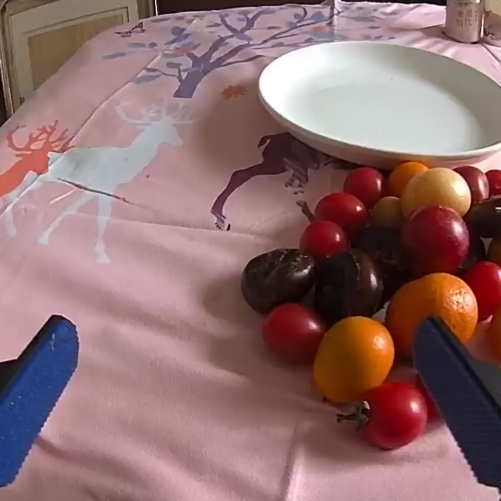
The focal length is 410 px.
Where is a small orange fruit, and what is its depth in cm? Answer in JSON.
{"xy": [443, 295], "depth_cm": 16.6}
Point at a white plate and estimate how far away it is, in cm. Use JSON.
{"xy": [366, 103], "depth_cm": 39.1}
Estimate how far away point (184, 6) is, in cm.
127.8
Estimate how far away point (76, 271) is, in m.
0.249
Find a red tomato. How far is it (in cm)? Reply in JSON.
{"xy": [291, 331], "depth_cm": 18.4}
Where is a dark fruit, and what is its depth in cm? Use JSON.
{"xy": [277, 277], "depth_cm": 20.8}
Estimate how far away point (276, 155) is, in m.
0.340
